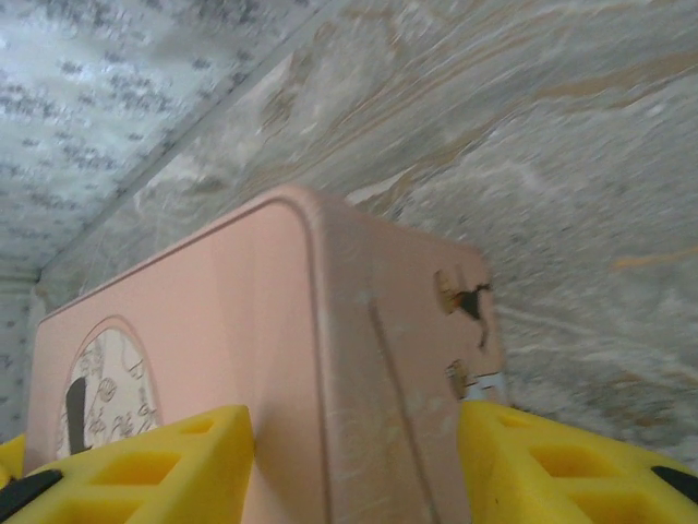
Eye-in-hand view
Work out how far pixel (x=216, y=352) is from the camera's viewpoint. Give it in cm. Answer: 11.1cm
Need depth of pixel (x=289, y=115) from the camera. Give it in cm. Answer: 24.5cm
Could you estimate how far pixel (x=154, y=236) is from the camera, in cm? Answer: 35.4cm
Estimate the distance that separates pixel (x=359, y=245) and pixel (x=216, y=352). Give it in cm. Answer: 4.7cm
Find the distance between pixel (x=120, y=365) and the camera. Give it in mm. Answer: 152mm
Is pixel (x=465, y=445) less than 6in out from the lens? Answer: Yes
